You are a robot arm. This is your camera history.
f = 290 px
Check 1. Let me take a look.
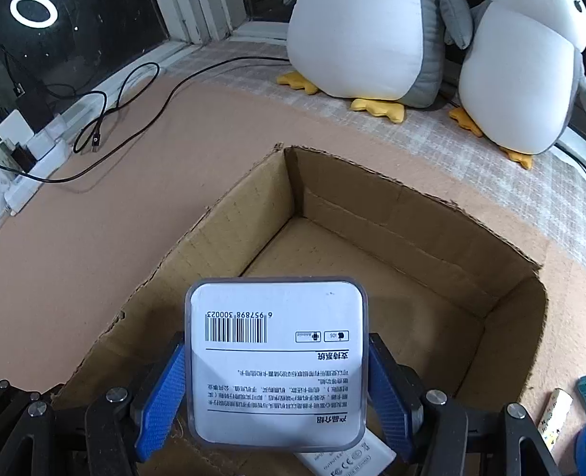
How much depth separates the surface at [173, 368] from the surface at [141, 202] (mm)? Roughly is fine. Behind the surface at [173, 368], at a greater camera distance, sits the surface at [141, 202], by 159 millimetres.
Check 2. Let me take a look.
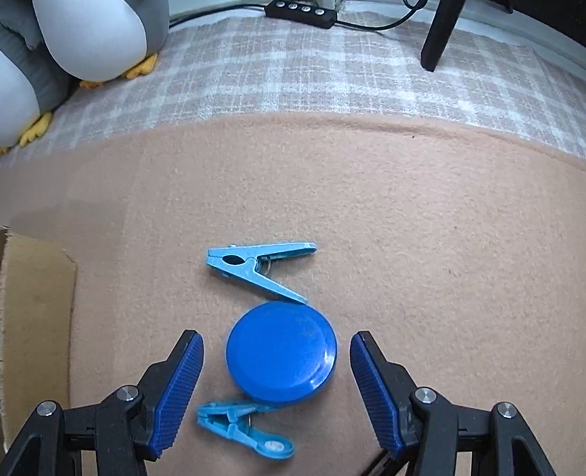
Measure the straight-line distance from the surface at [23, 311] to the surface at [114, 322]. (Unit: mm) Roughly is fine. Measured point to point, the surface at [23, 311] and the surface at [114, 322] are 61 millimetres apart.
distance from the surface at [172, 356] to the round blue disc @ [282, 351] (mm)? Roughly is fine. Measured in 3D, the distance from the surface at [172, 356] to the round blue disc @ [282, 351] is 48 millimetres.
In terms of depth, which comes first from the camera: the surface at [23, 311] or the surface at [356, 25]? For the surface at [23, 311] versus the surface at [356, 25], closer to the camera is the surface at [23, 311].
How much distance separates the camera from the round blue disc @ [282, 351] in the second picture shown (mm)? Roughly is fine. The estimated depth of the round blue disc @ [282, 351] in the second picture shown from the camera is 119 millimetres.
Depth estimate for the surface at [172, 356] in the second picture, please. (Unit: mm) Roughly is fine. By my estimate, the surface at [172, 356] in the second picture is 91 millimetres from the camera.
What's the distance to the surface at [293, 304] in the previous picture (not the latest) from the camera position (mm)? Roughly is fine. Along the camera's viewing axis, the surface at [293, 304] in the previous picture (not the latest) is 103 millimetres out.
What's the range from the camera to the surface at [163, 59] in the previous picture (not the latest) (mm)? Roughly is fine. The camera's distance to the surface at [163, 59] in the previous picture (not the latest) comes out to 428 millimetres.
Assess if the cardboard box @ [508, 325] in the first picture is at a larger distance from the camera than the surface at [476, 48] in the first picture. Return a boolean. false
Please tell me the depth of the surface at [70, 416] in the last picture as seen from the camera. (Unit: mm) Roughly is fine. Seen from the camera, the surface at [70, 416] in the last picture lies at a depth of 56 millimetres.
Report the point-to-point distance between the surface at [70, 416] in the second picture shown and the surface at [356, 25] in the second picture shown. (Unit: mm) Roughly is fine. The estimated distance from the surface at [356, 25] in the second picture shown to the surface at [70, 416] in the second picture shown is 309 millimetres.
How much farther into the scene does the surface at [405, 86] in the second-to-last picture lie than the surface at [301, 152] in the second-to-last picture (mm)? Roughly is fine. Relative to the camera, the surface at [405, 86] in the second-to-last picture is deeper than the surface at [301, 152] in the second-to-last picture by 84 millimetres.
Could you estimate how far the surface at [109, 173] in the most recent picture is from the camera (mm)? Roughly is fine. The z-distance from the camera to the surface at [109, 173] in the most recent picture is 189 millimetres.
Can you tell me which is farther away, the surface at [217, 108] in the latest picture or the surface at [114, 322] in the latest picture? Measured from the camera, the farther of the surface at [217, 108] in the latest picture and the surface at [114, 322] in the latest picture is the surface at [217, 108] in the latest picture.
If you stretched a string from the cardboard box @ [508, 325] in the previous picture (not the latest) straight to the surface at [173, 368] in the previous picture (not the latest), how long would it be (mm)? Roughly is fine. The direct distance between the cardboard box @ [508, 325] in the previous picture (not the latest) and the surface at [173, 368] in the previous picture (not the latest) works out to 159 millimetres.
